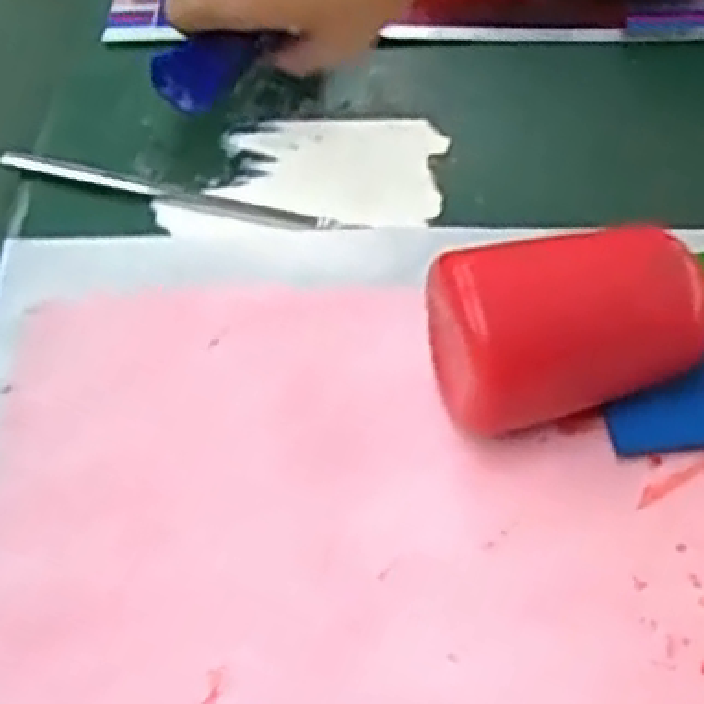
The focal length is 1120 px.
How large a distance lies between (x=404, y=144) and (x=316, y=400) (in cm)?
15.5

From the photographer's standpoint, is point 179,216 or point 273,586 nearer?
point 273,586

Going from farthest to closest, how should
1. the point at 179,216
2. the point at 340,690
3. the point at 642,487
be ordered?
the point at 179,216, the point at 642,487, the point at 340,690

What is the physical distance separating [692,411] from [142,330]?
8.44 inches

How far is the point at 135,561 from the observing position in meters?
0.39

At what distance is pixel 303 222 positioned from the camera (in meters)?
0.49

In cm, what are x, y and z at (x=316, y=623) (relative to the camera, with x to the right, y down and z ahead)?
(-1.1, 8.8, 37.3)

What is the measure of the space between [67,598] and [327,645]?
86 mm

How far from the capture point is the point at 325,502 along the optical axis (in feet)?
1.32

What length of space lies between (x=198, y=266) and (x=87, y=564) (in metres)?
0.14

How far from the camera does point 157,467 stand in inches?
16.32

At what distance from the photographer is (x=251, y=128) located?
21.11 inches

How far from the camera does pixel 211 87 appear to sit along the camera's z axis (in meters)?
0.52

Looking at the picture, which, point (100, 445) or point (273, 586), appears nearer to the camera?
point (273, 586)

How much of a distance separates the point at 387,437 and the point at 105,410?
4.11 inches

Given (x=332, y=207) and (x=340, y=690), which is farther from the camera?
(x=332, y=207)

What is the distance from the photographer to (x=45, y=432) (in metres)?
0.43

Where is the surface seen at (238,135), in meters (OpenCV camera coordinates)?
(-0.052, -0.101, 0.533)

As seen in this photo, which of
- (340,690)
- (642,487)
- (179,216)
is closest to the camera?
(340,690)

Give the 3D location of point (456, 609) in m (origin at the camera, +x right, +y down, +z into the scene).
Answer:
(0.035, 0.085, 0.371)

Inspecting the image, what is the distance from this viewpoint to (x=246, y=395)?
431 mm

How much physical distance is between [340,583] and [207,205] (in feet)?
0.63

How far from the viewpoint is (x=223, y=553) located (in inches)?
15.39
